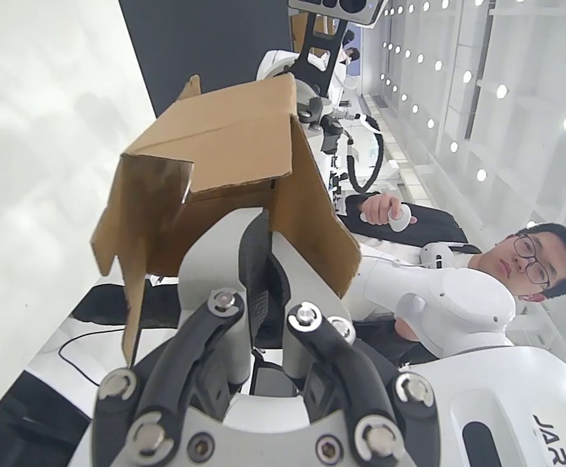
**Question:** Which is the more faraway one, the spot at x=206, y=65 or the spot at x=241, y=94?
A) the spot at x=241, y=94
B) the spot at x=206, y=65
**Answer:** B)

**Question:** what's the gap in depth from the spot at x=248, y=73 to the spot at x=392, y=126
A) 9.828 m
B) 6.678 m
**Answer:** B)

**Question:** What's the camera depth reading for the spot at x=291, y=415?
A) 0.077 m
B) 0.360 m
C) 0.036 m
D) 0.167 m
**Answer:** B)

